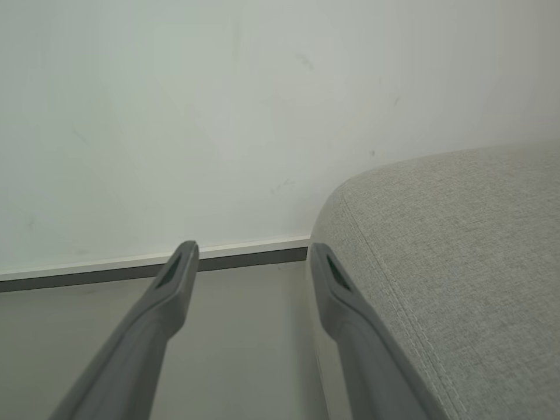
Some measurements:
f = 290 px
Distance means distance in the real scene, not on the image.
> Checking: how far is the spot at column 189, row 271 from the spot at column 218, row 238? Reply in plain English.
Roughly 56.7 centimetres in a straight line.
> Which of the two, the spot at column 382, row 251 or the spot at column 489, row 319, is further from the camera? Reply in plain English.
It would be the spot at column 382, row 251.
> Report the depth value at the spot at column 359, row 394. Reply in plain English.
6.3 centimetres, roughly.
